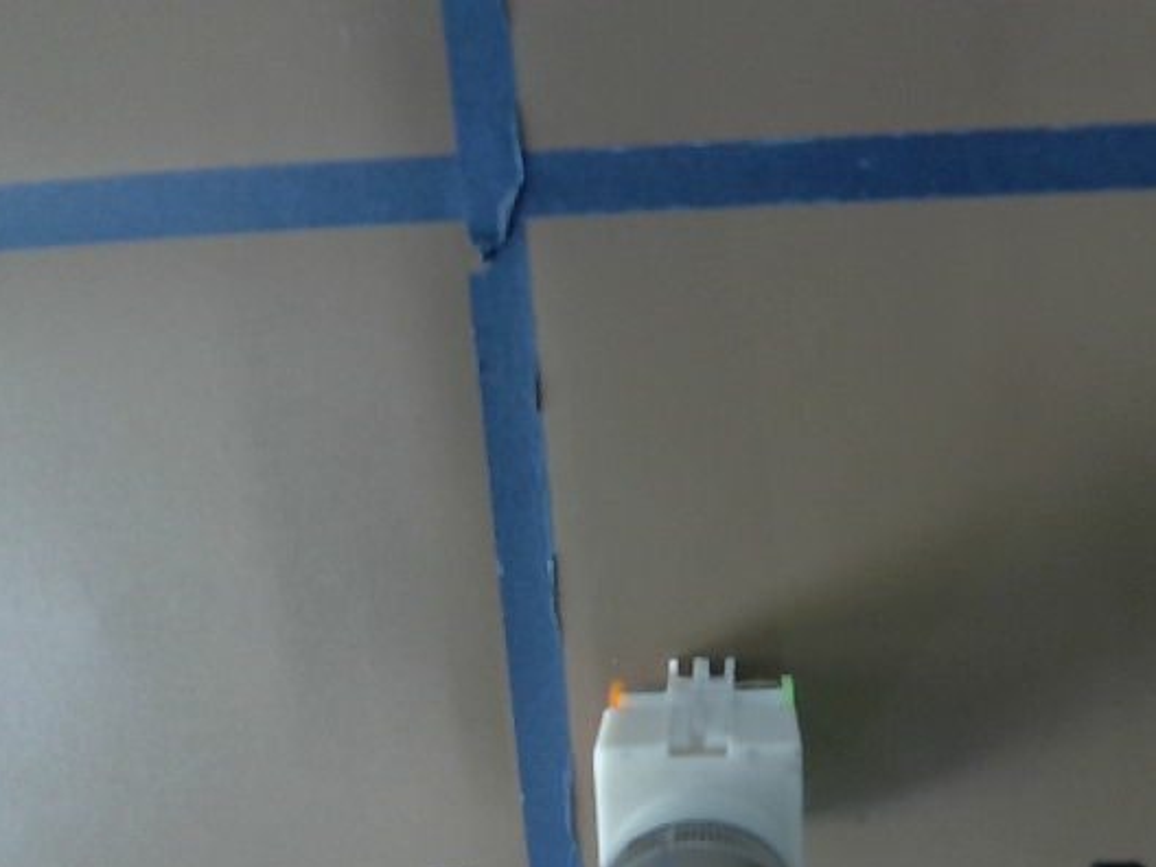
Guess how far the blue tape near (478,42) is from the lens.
16 cm
